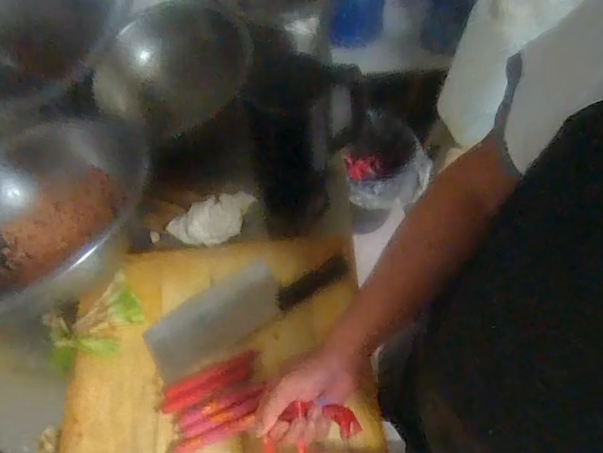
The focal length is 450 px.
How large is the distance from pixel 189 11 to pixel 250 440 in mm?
826

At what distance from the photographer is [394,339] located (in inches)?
19.13

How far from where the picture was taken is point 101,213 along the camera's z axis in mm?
804

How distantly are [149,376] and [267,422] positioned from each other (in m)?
0.238

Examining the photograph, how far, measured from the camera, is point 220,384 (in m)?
0.631

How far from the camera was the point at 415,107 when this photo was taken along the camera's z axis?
5.558 feet

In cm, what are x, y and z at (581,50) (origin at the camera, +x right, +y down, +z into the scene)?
(23.3, -14.6, 37.4)

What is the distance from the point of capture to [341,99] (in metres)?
1.037

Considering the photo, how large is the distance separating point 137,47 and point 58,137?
0.266 metres

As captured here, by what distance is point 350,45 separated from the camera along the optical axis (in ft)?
5.086

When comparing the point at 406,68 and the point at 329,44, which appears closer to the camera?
the point at 329,44

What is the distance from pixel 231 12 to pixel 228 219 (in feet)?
1.655

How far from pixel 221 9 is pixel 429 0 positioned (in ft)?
2.921

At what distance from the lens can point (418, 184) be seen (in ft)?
4.749

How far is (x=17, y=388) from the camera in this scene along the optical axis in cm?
72.1

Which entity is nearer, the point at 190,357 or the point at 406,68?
the point at 190,357

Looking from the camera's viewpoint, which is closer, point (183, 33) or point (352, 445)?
point (352, 445)

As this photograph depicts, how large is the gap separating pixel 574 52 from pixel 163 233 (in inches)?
27.08

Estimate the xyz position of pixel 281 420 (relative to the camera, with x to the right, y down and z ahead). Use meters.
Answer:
(-0.022, 0.214, 0.496)

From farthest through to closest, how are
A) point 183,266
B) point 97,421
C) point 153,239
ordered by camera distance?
1. point 153,239
2. point 183,266
3. point 97,421

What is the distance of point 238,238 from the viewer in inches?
30.52

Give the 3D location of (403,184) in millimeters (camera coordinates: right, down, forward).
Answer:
(320, -131, 1415)

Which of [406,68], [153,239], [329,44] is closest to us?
[153,239]
